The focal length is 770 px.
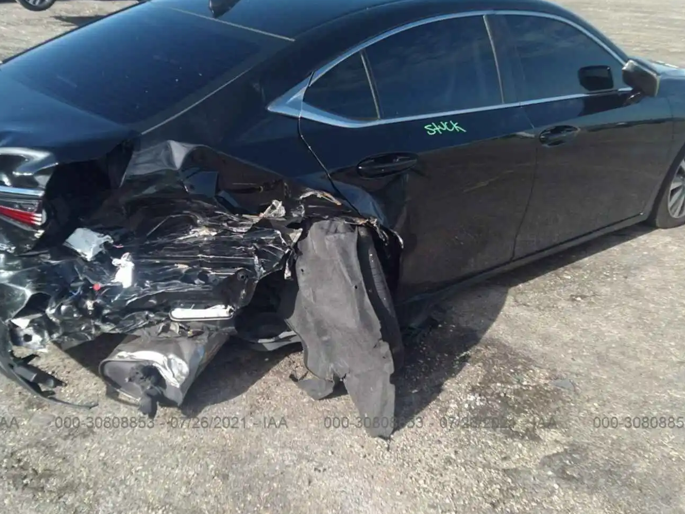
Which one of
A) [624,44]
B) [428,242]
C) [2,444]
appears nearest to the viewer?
[2,444]

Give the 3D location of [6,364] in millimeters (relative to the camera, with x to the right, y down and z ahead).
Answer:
(-1304, 416, 2965)

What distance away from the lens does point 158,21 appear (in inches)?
148

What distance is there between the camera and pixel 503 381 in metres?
3.62

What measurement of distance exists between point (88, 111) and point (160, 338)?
0.97m

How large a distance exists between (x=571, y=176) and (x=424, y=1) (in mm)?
1299

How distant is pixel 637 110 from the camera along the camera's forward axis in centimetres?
468

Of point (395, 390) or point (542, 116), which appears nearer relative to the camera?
point (395, 390)

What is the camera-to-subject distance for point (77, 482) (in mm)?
2838

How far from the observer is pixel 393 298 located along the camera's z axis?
362cm

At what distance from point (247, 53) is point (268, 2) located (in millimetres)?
588

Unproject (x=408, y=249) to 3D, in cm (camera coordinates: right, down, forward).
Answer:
(30, -4, 356)

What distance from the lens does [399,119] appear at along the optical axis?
3.51 meters

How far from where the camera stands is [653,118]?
15.7 feet

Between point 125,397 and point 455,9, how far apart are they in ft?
7.98

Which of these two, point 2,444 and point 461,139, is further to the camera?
point 461,139

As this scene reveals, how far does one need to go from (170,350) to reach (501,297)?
2.01m

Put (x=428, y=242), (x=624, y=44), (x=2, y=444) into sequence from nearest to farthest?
(x=2, y=444) < (x=428, y=242) < (x=624, y=44)

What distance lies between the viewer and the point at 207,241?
3.13m

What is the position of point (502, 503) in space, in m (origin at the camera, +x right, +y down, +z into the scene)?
(0.59, 0.91, 2.90)

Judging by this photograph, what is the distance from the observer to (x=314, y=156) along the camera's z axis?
3195mm

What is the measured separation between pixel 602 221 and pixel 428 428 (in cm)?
214
